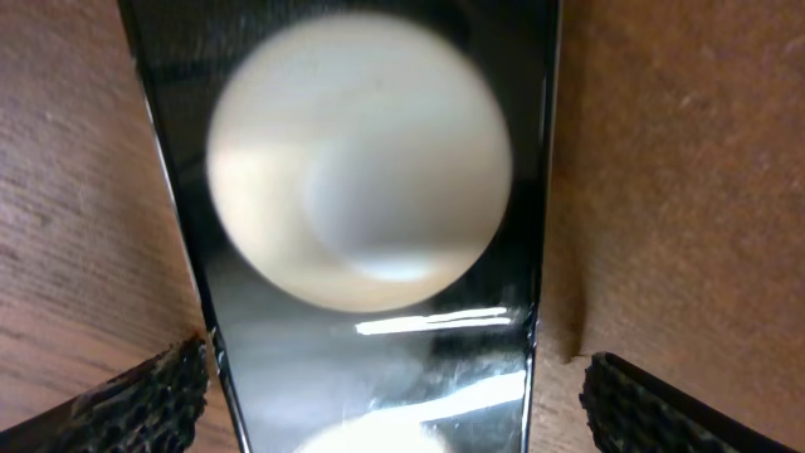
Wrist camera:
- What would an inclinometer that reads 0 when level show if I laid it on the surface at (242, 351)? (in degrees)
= 7
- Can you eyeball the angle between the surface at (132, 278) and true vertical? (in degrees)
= 90
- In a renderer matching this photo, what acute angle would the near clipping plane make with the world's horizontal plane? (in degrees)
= 20
